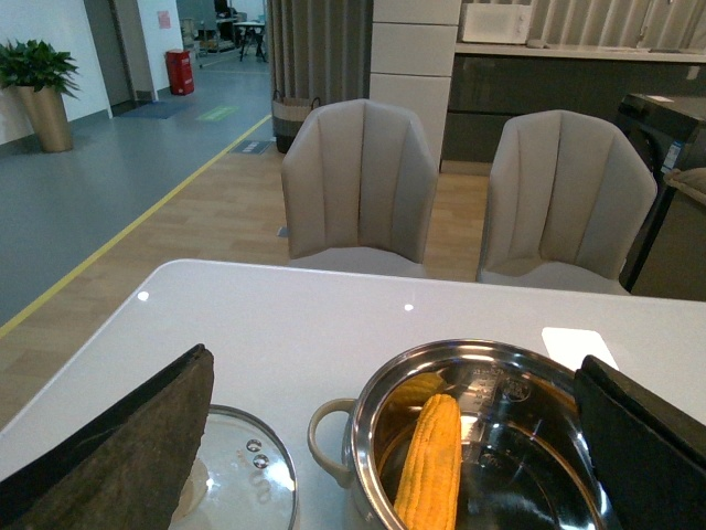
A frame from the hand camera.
How far ahead along the tool axis is the pot located at (485, 442) from the TCP?
21.7 cm
Is the pot located at (485, 442) on the gripper's right or left side?
Right
For the hand to aim right at the pot located at (485, 442), up or down according to its camera?
Down
